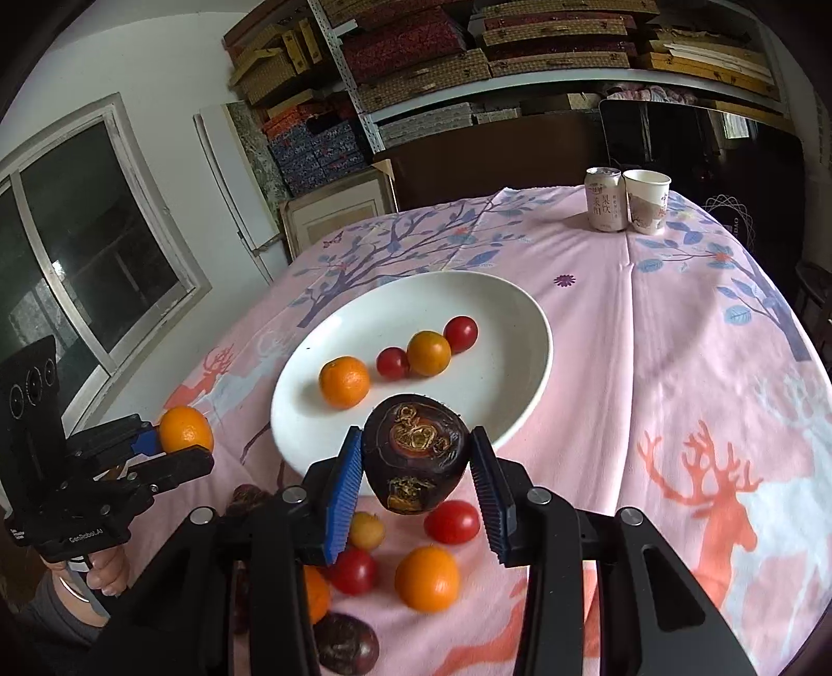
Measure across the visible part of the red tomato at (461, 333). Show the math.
Actual size ≈ 3.0 cm
Edge pixels: (454, 317), (469, 348)
Size in the image = √((469 − 454)² + (348 − 317)²) = 34 px
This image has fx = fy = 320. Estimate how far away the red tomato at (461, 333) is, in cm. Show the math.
Depth = focal length × actual size / size in the image = 320 × 3.0 / 34 = 28.2 cm
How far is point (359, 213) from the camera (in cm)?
130.5
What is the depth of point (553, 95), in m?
0.848
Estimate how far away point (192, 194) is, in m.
1.050
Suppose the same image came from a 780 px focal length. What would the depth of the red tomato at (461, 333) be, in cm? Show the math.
Depth = focal length × actual size / size in the image = 780 × 3.0 / 34 = 68.8 cm
